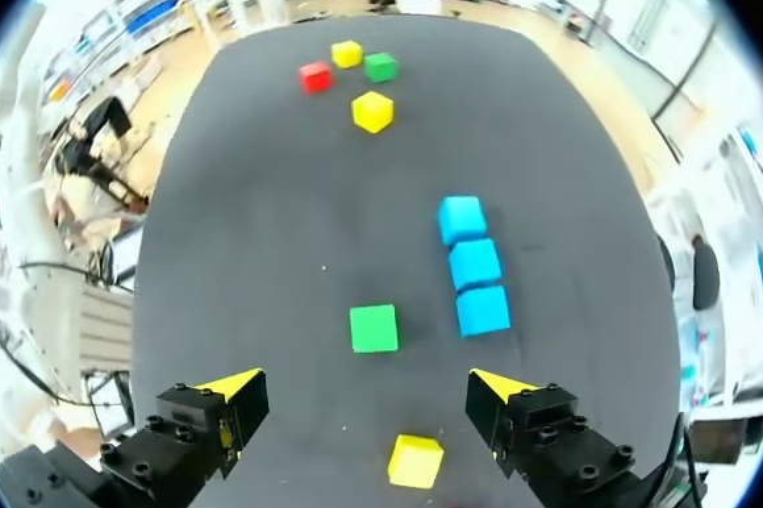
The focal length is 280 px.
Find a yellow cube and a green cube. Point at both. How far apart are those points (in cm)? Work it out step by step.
Yellow cube: at (416, 457), depth ≈ 15.7 cm
Green cube: at (372, 324), depth ≈ 18.3 cm
Gap across the image ≈ 9.4 cm
Depth gap = 18.3 - 15.7 = 2.6 cm
Distance = √(gap across the image² + depth gap²) = √(9.4² + 2.6²) = 9.8 cm
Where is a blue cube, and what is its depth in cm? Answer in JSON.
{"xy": [463, 223], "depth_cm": 20.7}
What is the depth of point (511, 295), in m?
0.22
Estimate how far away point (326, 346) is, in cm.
20.8
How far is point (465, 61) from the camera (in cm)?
32.1
